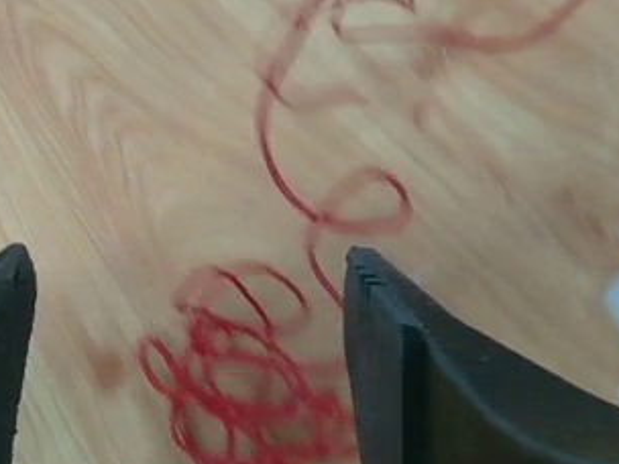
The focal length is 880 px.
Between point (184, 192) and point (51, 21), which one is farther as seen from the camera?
point (51, 21)

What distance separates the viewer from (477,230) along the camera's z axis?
29.4cm

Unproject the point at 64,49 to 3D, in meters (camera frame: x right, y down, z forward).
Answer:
(-0.108, -0.080, 0.371)

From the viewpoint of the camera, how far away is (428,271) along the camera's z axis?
29.1cm

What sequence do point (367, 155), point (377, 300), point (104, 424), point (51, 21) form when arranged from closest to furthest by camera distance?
point (377, 300) < point (104, 424) < point (367, 155) < point (51, 21)

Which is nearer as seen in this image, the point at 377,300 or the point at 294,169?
the point at 377,300

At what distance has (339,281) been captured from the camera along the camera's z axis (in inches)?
11.65

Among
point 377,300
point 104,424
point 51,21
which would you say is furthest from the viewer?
point 51,21

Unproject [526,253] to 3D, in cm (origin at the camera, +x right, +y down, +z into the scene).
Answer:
(6.8, 0.6, 28.7)

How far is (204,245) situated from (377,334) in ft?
0.658

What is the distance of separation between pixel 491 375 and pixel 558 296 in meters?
0.194

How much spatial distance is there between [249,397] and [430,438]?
198 mm

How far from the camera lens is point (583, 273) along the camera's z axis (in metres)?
0.280

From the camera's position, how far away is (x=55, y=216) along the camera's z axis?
13.10 inches

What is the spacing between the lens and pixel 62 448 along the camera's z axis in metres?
0.290

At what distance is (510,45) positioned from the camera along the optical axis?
323 millimetres

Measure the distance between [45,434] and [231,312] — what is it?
7.4 centimetres

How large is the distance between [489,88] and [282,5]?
0.095 m

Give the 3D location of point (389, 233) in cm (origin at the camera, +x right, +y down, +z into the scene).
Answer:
(2.6, 0.0, 30.0)

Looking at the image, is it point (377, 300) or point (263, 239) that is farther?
point (263, 239)

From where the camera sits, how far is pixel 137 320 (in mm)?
306

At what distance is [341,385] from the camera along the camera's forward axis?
0.281 metres

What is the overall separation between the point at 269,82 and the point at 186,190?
0.054m
